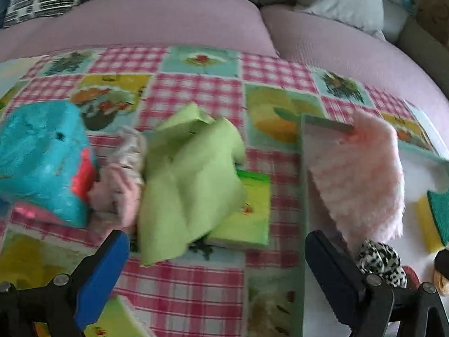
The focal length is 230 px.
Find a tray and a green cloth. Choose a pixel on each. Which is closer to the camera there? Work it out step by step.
Tray: at (318, 333), depth ~ 13.6 cm
Green cloth: at (192, 188), depth ~ 15.7 cm
Comparison: 13.6 < 15.7
Closer to the camera: tray
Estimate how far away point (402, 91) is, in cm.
40.6
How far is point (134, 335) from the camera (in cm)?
11.3
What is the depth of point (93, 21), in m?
0.441
